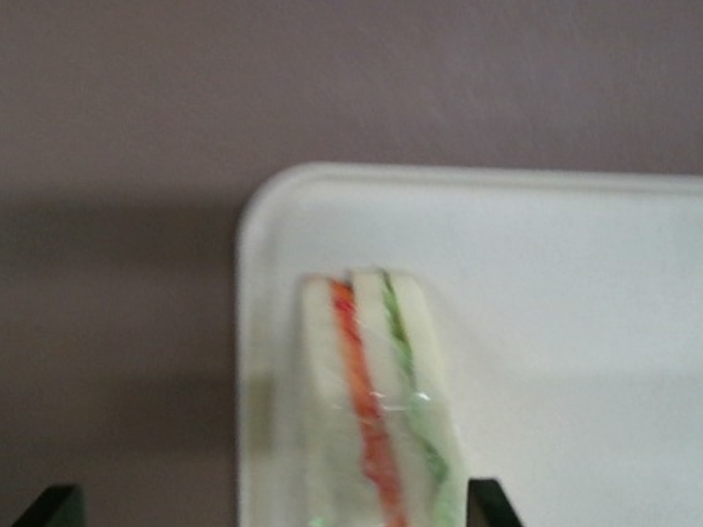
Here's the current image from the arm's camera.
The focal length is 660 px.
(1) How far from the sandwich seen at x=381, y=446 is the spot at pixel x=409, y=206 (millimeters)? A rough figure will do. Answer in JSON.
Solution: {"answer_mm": 99}
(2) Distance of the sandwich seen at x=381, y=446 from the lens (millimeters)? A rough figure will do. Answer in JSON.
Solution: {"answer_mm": 231}
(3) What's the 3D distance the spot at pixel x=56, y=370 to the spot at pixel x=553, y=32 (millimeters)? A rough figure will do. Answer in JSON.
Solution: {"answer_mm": 254}
